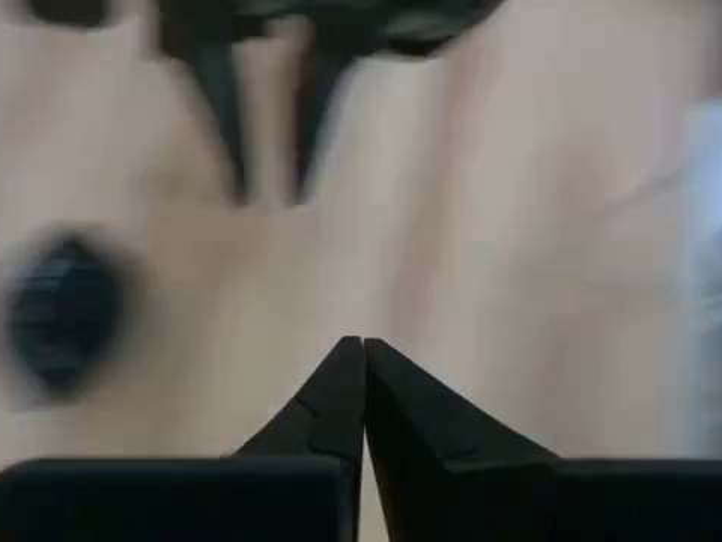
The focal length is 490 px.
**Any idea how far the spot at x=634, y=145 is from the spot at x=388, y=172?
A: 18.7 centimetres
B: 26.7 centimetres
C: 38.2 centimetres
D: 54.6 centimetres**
A

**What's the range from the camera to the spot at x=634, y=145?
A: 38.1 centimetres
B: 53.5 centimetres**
A

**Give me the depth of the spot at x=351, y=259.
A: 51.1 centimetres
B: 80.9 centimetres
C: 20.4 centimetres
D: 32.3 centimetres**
D

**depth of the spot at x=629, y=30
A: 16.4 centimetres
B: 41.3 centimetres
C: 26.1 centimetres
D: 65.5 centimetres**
B

